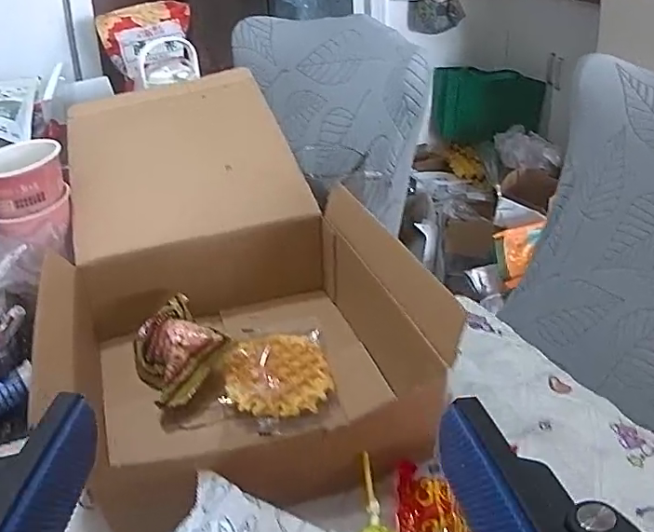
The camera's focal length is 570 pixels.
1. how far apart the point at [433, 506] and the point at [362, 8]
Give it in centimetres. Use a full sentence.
The actual distance between the point at [433, 506] and the point at [362, 8] is close to 193.3 cm.
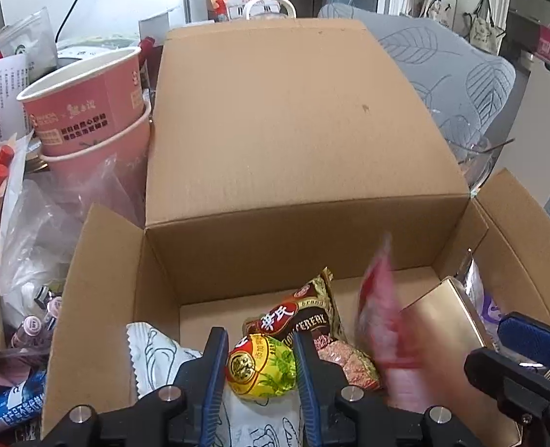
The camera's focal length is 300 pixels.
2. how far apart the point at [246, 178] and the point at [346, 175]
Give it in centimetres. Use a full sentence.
The actual distance between the point at [246, 178] and the point at [346, 175] is close to 6.2 cm.
